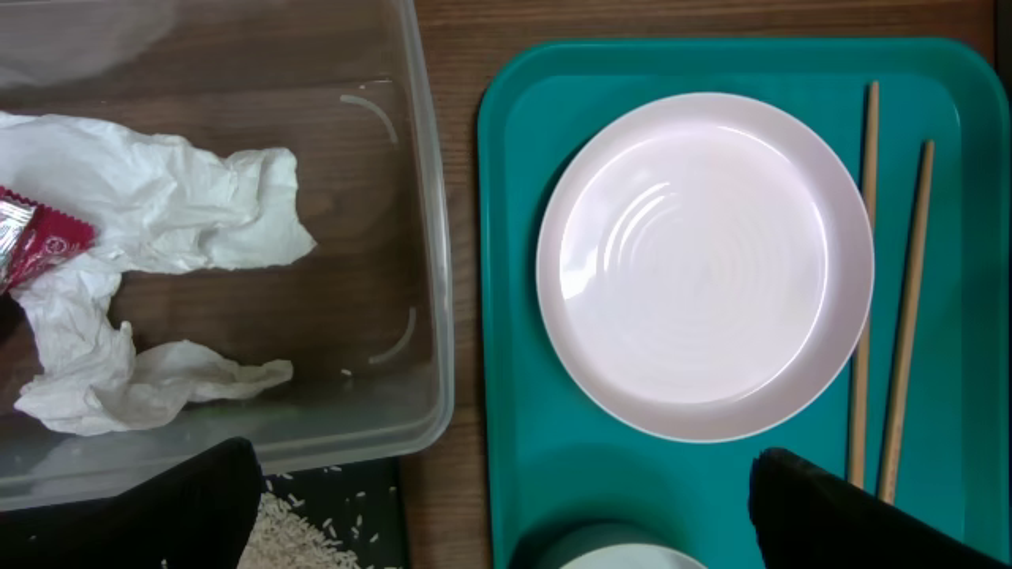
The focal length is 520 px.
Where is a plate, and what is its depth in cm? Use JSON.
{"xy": [704, 261], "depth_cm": 29.1}
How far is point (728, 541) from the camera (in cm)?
30.1
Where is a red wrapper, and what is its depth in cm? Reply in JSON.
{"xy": [35, 237], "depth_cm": 22.3}
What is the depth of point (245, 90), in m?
0.274
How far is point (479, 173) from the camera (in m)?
0.270
